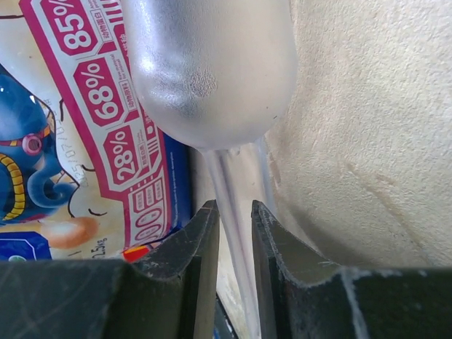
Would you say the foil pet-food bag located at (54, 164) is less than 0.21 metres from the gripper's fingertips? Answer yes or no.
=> Yes
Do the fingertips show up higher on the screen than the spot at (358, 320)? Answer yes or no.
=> Yes
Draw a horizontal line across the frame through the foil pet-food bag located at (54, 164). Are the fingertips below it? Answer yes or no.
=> Yes
